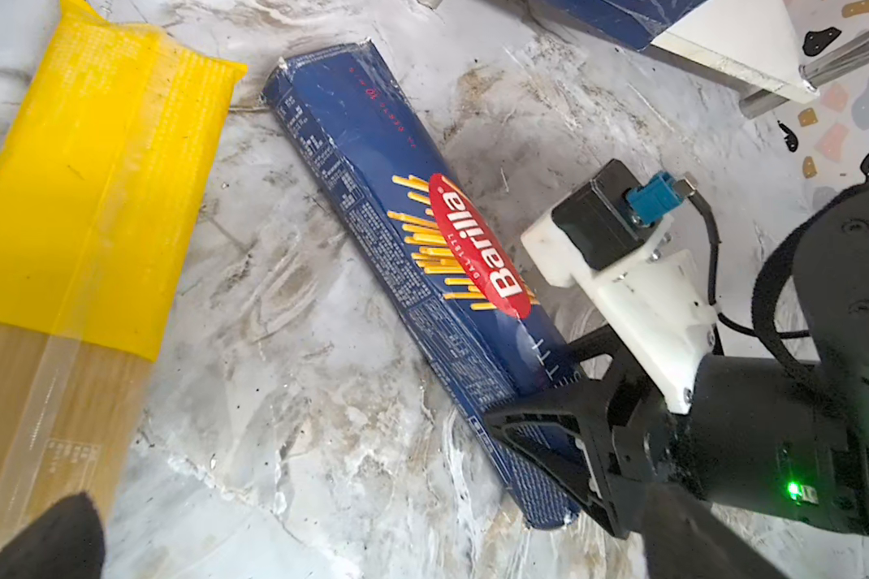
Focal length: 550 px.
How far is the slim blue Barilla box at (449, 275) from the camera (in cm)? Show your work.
Actual size ~ 6.4 cm
Edge pixels: (397, 309), (500, 244)
Size in the image = sqrt((500 - 397)**2 + (309 - 244)**2) = 122 px
Depth = focal length * actual size / size in the image = 550 * 6.4 / 122 = 28.9 cm
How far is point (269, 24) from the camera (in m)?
0.33
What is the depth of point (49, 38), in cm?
26.6
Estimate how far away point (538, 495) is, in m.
0.29
